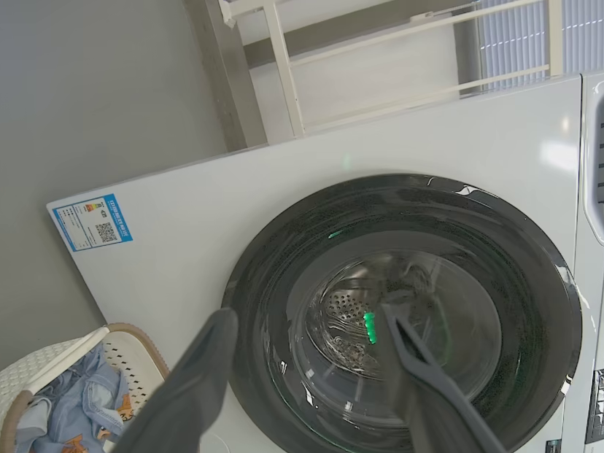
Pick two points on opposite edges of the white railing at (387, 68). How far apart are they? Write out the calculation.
Actual size ≈ 71.0 cm
Endpoints: (277, 68), (561, 68)
Apparent size = 561 − 277 = 284 px
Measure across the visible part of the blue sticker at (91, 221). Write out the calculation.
Actual size ≈ 6.4 cm
Endpoints: (86, 200), (98, 246)
Apparent size = √((98 − 86)² + (246 − 200)²) = 48 px
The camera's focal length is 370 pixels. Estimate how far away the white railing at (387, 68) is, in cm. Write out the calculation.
Distance = focal length × actual size ÷ apparent size = 370 × 71.0 ÷ 284 = 92.5 cm
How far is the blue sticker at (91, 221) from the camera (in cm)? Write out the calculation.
Distance = focal length × actual size ÷ apparent size = 370 × 6.4 ÷ 48 = 49.3 cm
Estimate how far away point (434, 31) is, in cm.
92.5
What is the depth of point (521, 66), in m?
0.941
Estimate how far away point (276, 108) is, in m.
1.030
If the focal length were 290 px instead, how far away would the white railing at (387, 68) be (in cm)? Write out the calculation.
Distance = focal length × actual size ÷ apparent size = 290 × 71.0 ÷ 284 = 72.5 cm
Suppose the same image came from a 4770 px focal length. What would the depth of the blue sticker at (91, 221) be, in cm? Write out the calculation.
Distance = focal length × actual size ÷ apparent size = 4770 × 6.4 ÷ 48 = 636.0 cm
